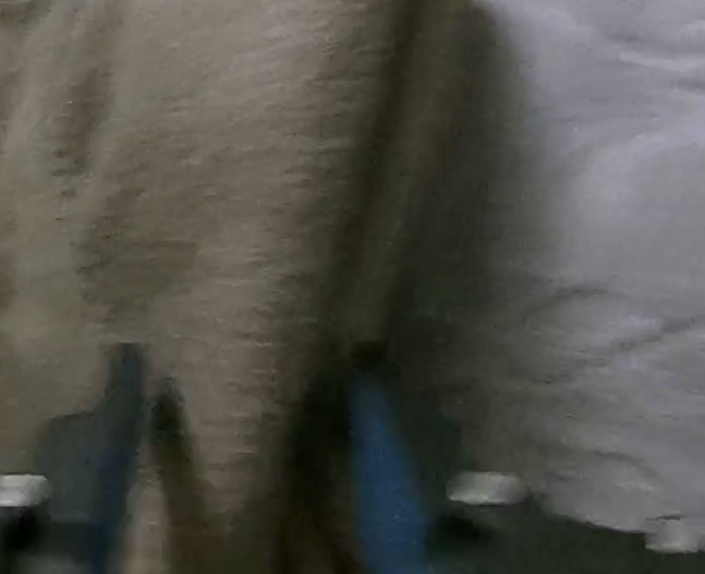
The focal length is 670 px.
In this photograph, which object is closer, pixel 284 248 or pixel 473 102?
pixel 284 248

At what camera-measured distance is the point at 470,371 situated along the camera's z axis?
0.15 m

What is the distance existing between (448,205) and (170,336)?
0.213 feet

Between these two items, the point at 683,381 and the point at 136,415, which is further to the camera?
the point at 683,381

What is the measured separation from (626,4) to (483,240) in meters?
0.06

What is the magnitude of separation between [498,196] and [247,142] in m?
0.06

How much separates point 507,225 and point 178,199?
2.66 inches

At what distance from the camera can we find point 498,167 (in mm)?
137

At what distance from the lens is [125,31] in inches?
5.34

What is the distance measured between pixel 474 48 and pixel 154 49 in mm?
69

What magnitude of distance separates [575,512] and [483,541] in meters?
0.07

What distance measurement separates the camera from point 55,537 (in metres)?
0.07

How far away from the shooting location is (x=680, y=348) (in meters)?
0.12

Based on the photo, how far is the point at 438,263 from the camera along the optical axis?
0.15m

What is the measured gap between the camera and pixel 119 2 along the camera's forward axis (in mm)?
138

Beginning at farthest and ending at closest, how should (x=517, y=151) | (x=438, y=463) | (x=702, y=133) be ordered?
(x=517, y=151)
(x=702, y=133)
(x=438, y=463)

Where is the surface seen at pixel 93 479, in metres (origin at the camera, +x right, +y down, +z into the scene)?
(-0.032, 0.026, 0.079)

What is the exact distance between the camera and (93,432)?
0.09m

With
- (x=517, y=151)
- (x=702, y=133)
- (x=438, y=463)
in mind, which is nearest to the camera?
(x=438, y=463)

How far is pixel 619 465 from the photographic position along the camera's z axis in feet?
0.42

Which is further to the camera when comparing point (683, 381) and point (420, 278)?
point (420, 278)

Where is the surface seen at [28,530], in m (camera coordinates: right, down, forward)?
(-0.038, 0.031, 0.071)

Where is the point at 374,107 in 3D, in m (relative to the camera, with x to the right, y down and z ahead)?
(0.004, -0.031, 0.114)
